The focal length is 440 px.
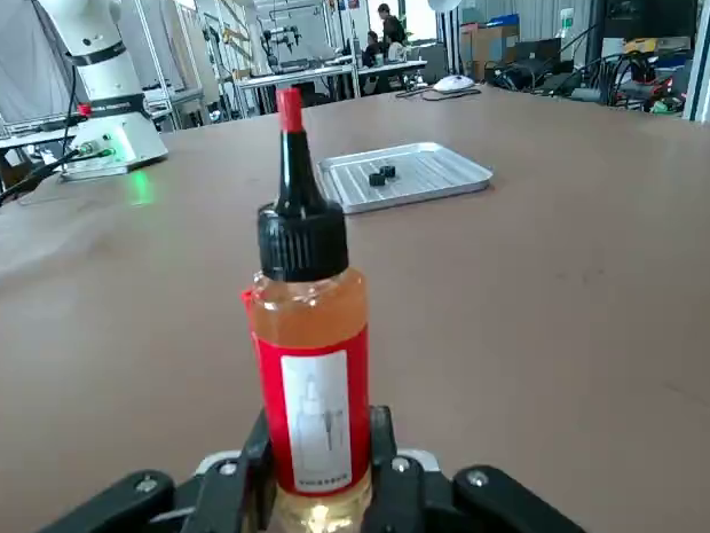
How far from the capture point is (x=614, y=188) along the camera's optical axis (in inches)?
18.34

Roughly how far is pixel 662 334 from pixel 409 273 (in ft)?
0.571

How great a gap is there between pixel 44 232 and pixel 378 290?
555 mm

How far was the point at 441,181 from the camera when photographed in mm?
559

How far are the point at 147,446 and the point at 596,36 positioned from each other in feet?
4.908

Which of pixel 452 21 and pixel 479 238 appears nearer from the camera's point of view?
pixel 479 238

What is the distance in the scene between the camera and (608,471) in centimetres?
18.1

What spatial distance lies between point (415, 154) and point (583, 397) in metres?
0.552

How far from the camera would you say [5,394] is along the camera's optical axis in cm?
28.9

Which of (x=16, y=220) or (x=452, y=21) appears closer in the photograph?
(x=16, y=220)

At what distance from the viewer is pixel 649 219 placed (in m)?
0.386

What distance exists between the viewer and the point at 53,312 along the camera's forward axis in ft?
1.283

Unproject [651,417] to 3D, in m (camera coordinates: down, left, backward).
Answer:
(0.069, -0.135, -0.201)

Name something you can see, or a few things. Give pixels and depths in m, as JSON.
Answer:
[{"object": "oil bottle", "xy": [309, 370], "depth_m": 0.109}]

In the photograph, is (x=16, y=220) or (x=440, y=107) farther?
(x=440, y=107)

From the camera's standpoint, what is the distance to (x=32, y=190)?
943 millimetres

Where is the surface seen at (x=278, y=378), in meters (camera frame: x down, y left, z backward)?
(0.028, 0.019, -0.112)

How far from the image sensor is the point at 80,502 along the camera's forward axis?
8.05 inches
